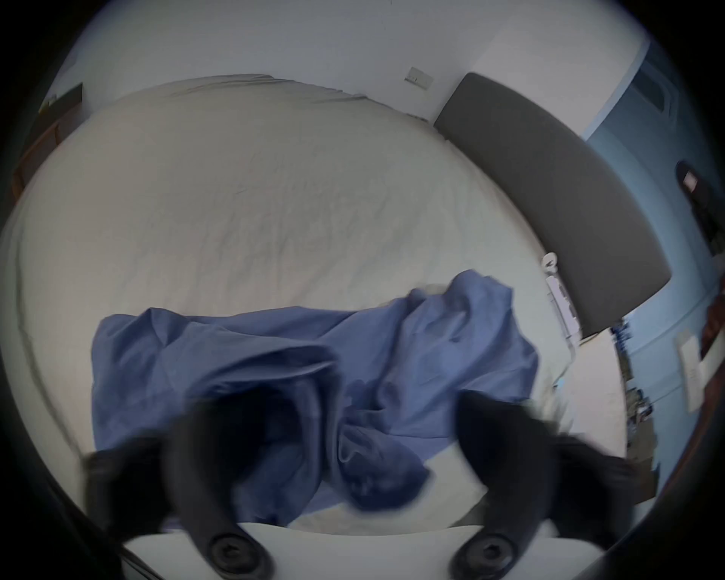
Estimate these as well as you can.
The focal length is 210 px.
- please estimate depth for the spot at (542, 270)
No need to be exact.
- about 22 in
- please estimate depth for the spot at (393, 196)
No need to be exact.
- about 14 in
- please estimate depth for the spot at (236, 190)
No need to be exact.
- about 9 in
